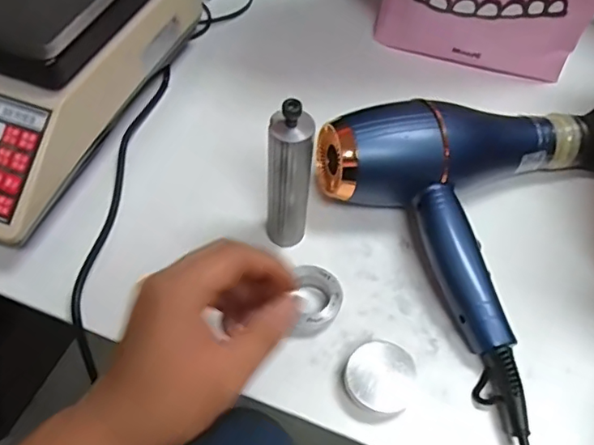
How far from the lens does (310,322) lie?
39.3 centimetres

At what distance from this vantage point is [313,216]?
46.4 centimetres

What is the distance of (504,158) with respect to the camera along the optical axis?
17.81 inches

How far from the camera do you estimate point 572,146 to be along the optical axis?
18.59 inches

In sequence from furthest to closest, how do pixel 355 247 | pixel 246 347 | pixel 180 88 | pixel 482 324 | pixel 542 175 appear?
pixel 180 88, pixel 542 175, pixel 355 247, pixel 482 324, pixel 246 347

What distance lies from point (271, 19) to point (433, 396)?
0.455 metres

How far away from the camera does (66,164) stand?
0.417 meters

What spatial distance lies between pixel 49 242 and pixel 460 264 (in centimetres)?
31.4

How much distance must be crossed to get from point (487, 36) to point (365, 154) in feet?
0.778

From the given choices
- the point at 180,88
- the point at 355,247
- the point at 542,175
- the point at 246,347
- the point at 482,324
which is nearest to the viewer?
the point at 246,347

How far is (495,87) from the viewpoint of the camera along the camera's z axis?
59.8 cm

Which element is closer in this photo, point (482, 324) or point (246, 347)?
point (246, 347)

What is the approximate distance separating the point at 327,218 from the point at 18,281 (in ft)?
0.804

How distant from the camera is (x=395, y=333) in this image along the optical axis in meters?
0.406

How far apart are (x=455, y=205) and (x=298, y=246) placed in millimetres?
126

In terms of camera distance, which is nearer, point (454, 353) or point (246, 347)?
point (246, 347)

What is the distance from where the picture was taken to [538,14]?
517mm

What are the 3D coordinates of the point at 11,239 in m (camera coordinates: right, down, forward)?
(-0.201, 0.012, 0.390)

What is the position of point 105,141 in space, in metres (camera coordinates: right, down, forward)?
(-0.170, -0.072, 0.492)

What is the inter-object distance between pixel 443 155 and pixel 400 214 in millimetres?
68

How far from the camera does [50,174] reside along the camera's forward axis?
401mm

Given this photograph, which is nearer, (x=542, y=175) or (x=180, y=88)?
(x=542, y=175)

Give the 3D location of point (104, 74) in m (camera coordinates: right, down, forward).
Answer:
(-0.151, -0.116, 0.433)
